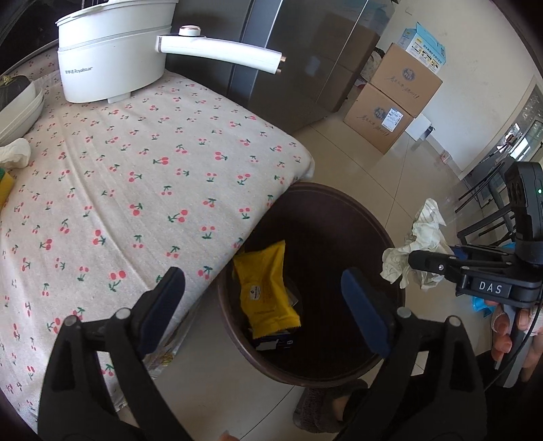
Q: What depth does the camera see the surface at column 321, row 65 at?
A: 0.508 m
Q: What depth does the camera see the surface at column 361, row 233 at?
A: 0.300 m
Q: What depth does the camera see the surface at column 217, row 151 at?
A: 0.230 m
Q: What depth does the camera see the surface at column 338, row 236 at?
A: 0.336 m
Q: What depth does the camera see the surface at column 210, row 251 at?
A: 0.161 m
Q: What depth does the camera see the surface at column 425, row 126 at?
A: 1.356 m
